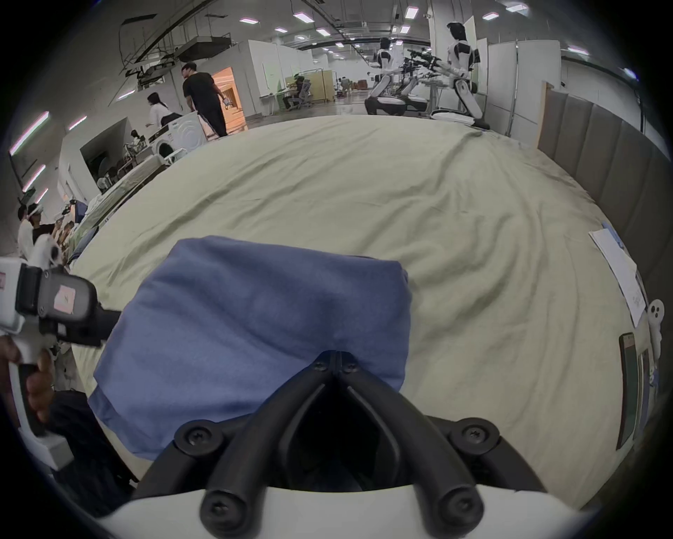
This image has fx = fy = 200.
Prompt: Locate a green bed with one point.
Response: (455,237)

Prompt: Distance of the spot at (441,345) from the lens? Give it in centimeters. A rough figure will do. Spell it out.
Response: Twelve centimetres.

